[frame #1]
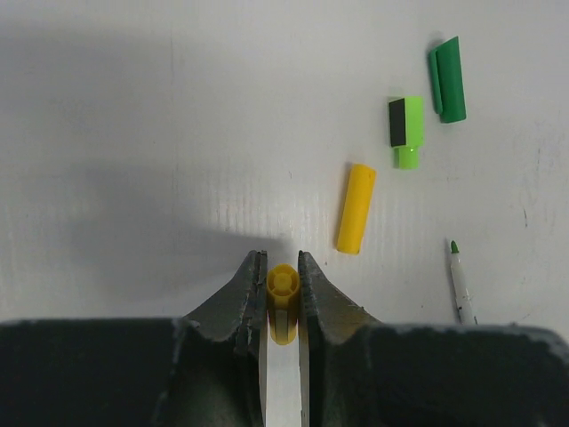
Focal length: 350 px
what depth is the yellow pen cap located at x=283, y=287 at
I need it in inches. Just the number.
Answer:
4.4
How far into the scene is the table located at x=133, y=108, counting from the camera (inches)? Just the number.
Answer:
5.1
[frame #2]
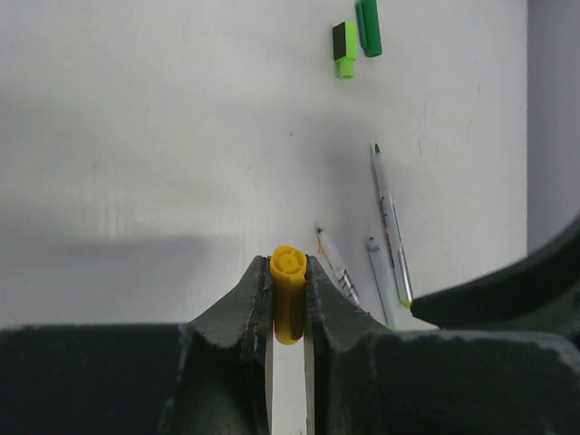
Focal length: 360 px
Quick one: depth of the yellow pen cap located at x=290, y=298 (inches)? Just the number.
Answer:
4.6
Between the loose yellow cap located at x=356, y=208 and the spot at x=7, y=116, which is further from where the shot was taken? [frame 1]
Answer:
loose yellow cap located at x=356, y=208
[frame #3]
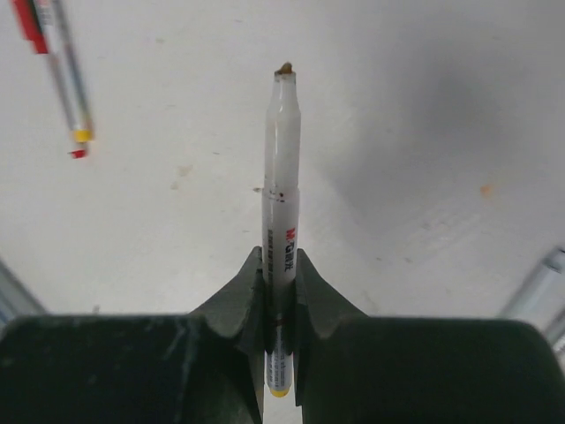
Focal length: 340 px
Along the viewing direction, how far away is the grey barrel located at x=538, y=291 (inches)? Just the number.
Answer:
7.1
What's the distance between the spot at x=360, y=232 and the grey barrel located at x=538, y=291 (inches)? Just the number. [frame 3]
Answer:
3.9
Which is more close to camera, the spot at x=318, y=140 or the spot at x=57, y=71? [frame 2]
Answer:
spot at x=57, y=71
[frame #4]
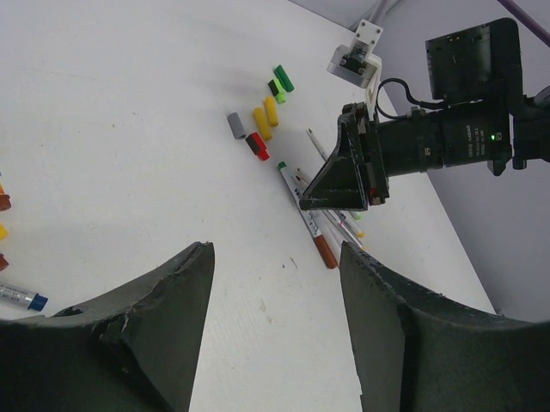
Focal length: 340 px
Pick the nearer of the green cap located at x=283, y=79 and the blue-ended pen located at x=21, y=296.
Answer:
blue-ended pen
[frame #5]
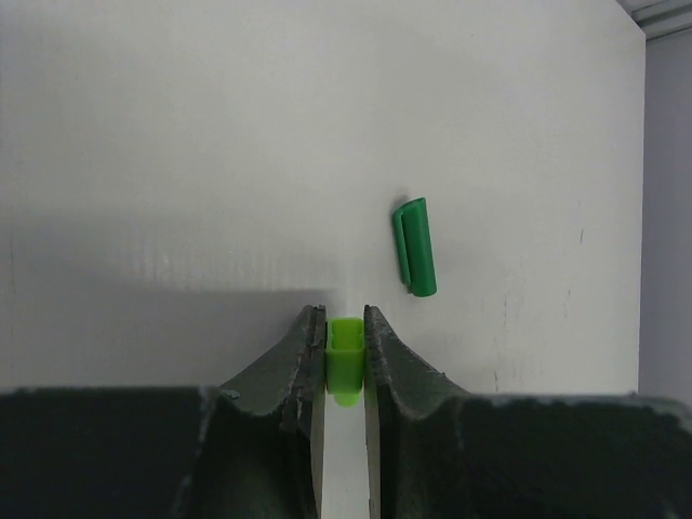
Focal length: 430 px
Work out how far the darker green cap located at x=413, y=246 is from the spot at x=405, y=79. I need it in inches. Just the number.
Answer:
2.9
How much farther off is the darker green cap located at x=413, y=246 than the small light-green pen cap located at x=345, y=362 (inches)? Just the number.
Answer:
2.3
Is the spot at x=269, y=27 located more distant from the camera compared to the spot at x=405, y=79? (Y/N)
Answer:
N.
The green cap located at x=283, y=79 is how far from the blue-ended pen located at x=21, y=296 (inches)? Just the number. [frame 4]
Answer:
16.3
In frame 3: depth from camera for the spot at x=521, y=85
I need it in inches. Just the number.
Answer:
6.5
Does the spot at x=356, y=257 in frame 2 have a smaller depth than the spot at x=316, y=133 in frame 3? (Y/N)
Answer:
N.
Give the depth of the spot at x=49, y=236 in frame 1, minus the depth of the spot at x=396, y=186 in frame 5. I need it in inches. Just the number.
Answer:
-2.3
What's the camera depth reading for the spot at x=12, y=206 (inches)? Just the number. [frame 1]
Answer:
4.6
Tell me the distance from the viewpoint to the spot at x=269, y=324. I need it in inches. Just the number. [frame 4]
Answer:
12.4
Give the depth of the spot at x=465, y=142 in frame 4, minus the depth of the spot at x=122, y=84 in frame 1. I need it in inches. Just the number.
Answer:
6.9
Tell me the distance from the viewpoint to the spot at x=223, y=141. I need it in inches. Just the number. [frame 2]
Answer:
7.3
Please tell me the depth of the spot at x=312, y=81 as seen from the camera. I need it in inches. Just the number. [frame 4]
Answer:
22.1
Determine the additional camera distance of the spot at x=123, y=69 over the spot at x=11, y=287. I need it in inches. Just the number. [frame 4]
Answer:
5.0
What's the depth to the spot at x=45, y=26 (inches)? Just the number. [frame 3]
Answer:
8.7
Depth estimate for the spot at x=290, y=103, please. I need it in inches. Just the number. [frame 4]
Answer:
19.3
